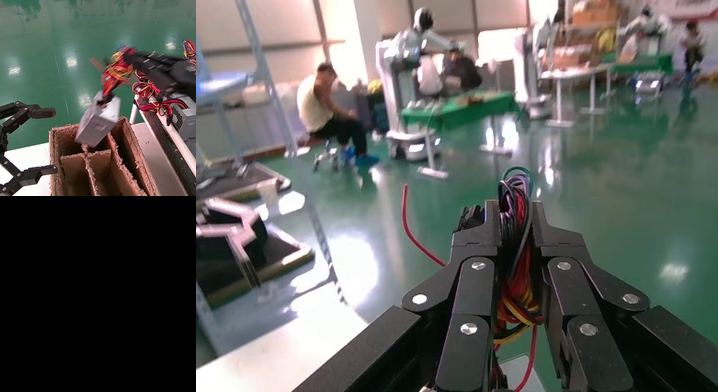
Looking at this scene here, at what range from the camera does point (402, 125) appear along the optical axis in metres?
4.859

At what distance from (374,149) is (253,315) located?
4.216 m

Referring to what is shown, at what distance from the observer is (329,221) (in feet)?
11.569

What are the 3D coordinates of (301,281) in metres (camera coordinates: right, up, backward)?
(-0.681, -0.376, -1.805)

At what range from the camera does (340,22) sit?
5753 millimetres

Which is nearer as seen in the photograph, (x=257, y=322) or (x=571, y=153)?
(x=257, y=322)

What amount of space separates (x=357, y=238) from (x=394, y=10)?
4.105 m

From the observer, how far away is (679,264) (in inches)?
88.19

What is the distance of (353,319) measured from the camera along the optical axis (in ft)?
3.390

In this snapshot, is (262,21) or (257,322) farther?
(262,21)

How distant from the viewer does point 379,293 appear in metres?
2.370

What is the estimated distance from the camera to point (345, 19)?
5.776 metres

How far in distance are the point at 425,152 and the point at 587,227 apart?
2480mm

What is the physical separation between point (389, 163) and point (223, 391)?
13.668 ft

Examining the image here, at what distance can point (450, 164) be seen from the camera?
4597 millimetres

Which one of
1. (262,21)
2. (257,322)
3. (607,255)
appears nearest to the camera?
(257,322)

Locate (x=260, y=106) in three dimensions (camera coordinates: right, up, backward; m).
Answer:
(-2.677, 1.224, -5.743)

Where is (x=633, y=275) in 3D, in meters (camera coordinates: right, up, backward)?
(1.017, -0.460, -2.224)

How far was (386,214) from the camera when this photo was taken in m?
3.470

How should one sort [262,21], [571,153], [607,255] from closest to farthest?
[607,255], [571,153], [262,21]

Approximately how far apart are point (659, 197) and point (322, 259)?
254.2 centimetres

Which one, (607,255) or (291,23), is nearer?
(607,255)

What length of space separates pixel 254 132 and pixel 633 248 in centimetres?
525.3
